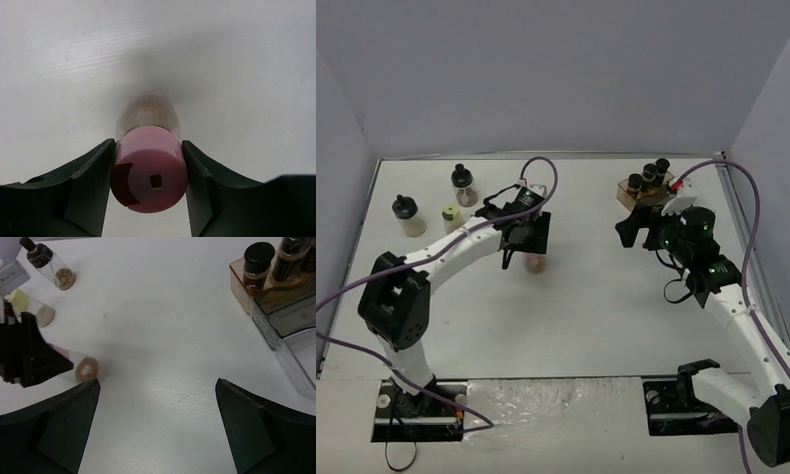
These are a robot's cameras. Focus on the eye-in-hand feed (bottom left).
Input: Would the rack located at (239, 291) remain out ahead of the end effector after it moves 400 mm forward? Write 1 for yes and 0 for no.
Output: 0
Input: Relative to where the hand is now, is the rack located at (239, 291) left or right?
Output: right
